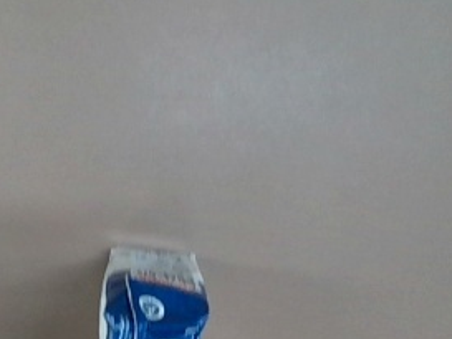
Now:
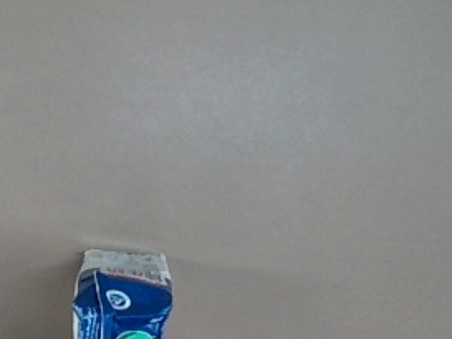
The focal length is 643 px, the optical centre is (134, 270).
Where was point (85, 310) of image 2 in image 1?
[117, 318]
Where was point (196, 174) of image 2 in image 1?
[229, 170]
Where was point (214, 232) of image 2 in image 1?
[247, 231]
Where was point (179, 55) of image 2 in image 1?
[215, 43]
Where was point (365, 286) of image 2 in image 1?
[404, 291]
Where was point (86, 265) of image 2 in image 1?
[114, 265]
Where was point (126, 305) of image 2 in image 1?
[160, 313]
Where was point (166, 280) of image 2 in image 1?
[200, 285]
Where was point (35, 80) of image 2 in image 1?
[62, 67]
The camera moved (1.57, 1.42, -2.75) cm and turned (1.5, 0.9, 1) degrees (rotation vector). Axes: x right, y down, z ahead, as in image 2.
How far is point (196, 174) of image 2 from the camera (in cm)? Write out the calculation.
Match in image 1: (229, 170)
Lens distortion: small
Corrected for the turn = (229, 170) rotated by (-1.5, -0.9, -1) degrees = (217, 186)
Parallax in x = 217 - 196 = 21 px
Pixels from centre = 217 - 134 = 83 px
Depth = (focal length * move right - pixels from centre * move ahead) / parallax = (643 * 1.57 - 83 * (-2.75)) / 21 = (1009.51 - (-228.25)) / 21 = 1237.76 / 21 = 58.9 cm
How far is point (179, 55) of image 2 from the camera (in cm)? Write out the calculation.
Match in image 1: (215, 43)
Lens distortion: small
Corrected for the turn = (215, 43) rotated by (-1.5, -0.9, -1) degrees = (200, 61)
Parallax in x = 200 - 179 = 21 px
Pixels from centre = 200 - 134 = 66 px
Depth = (focal length * move right - pixels from centre * move ahead) / parallax = (643 * 1.57 - 66 * (-2.75)) / 21 = (1009.51 - (-181.5)) / 21 = 1191.01 / 21 = 56.7 cm
